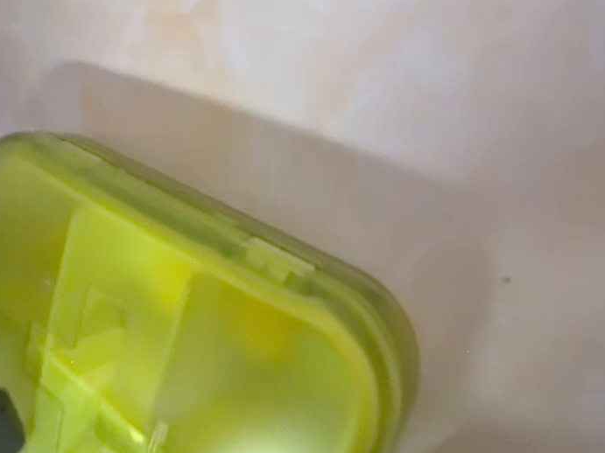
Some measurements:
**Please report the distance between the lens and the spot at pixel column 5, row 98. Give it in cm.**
14.6 cm.

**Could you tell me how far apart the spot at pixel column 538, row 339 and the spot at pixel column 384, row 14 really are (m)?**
Estimated: 0.053 m.

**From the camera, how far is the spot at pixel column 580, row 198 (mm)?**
89 mm from the camera.

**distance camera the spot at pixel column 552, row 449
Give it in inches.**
I'd estimate 3.7 in.

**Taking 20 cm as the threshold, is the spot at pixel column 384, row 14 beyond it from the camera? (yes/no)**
no

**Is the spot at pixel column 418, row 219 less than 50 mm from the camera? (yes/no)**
no

